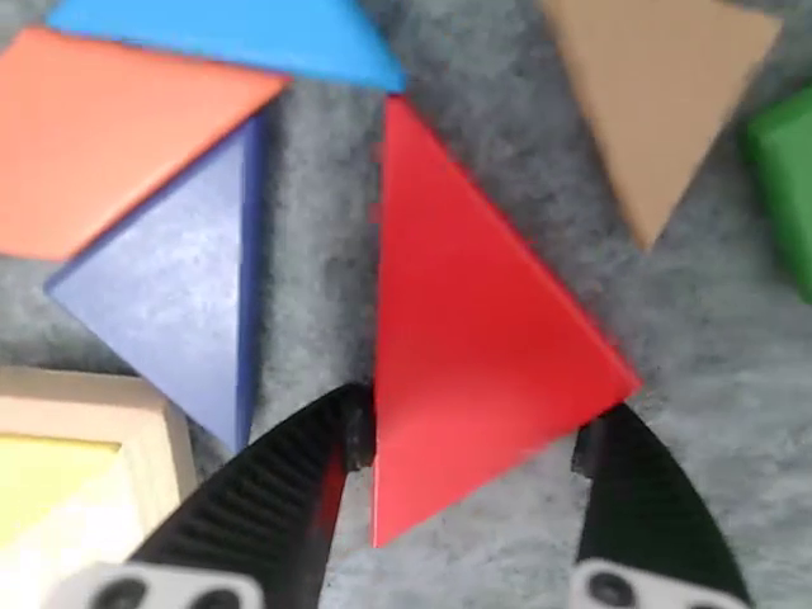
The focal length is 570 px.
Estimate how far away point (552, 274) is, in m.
0.098
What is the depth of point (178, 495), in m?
0.126
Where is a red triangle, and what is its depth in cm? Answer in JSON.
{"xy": [482, 330], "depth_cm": 10.2}
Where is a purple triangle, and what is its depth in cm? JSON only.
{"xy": [178, 286], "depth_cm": 10.0}
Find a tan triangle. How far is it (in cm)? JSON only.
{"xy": [654, 89], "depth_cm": 7.5}
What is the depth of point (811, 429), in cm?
11.3
